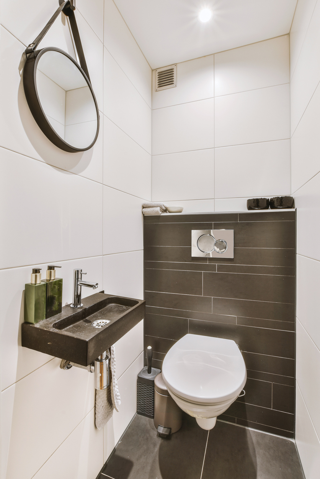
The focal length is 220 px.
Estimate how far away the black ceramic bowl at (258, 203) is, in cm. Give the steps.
Endpoints: (246, 204), (269, 203)
True span ≈ 14.1 cm
Apparent span = √((269 - 246)² + (204 - 203)²) = 23 px
Depth = focal length · true span / apparent span = 220 · 14.1 / 23 = 134.9 cm
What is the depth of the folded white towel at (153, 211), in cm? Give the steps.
Endpoints: (142, 212), (161, 211)
True span ≈ 13.6 cm
Apparent span = √((161 - 142)² + (212 - 211)²) = 19 px
Depth = focal length · true span / apparent span = 220 · 13.6 / 19 = 157.5 cm
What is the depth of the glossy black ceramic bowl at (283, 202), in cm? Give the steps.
Endpoints: (269, 203), (294, 202)
True span ≈ 14.9 cm
Apparent span = √((294 - 269)² + (203 - 202)²) = 25 px
Depth = focal length · true span / apparent span = 220 · 14.9 / 25 = 131.1 cm
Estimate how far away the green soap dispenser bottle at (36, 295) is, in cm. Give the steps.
Endpoints: (35, 268), (34, 323)
True span ≈ 17.4 cm
Apparent span = √((35 - 34)² + (323 - 268)²) = 55 px
Depth = focal length · true span / apparent span = 220 · 17.4 / 55 = 69.6 cm
